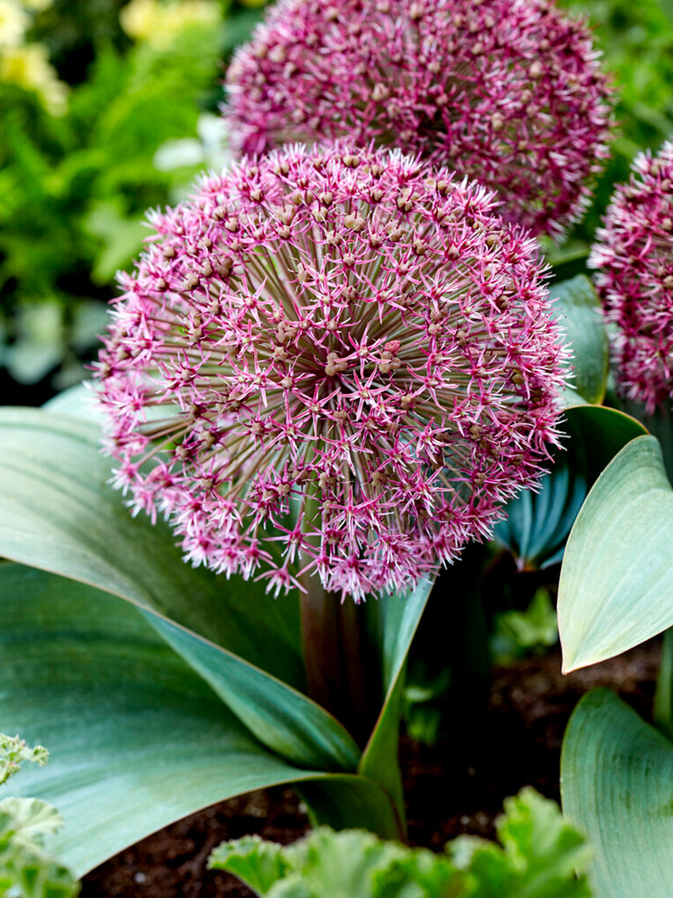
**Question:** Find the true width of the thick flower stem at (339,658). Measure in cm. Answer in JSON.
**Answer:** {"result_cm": 1.5}

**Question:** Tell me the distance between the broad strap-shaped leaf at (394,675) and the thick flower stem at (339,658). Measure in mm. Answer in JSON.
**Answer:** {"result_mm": 30}

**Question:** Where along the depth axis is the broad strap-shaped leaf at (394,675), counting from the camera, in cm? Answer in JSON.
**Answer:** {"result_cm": 28.0}

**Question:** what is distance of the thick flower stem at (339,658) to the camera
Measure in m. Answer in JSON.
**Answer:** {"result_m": 0.308}

